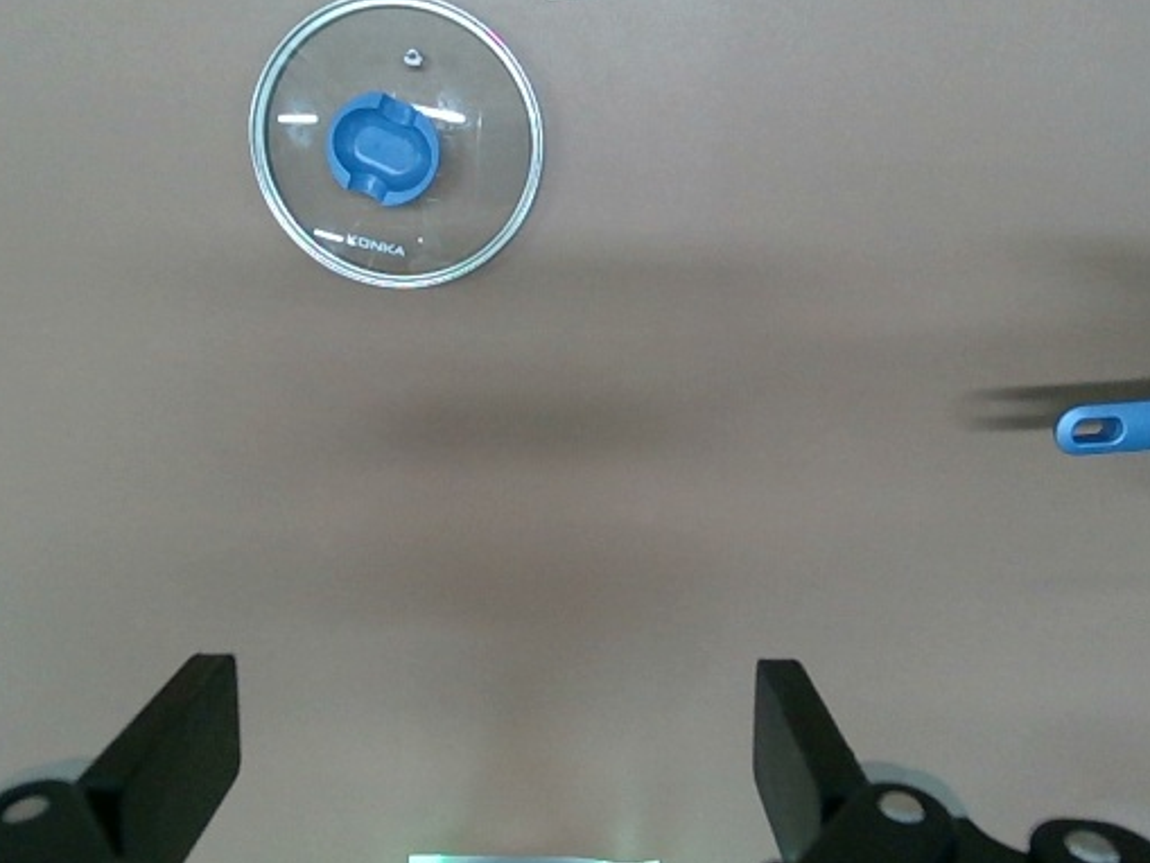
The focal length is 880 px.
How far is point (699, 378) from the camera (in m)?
0.57
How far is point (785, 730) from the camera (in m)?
0.13
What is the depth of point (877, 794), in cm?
10.8
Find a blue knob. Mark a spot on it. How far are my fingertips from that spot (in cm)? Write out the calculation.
Where the fingertips would meet: at (501, 675), depth ≈ 16.4 cm
Blue knob: at (380, 136), depth ≈ 47.5 cm
Ahead = object depth - fingertip depth = 47.5 - 16.4 = 31.1 cm
Right of the fingertips ≈ -8.5 cm
Down from the fingertips ≈ -17.5 cm
Straight-line distance = sqrt(ahead^2 + right^2 + down^2) = sqrt(31.1^2 + (-8.5)^2 + (-17.5)^2) = 36.7 cm
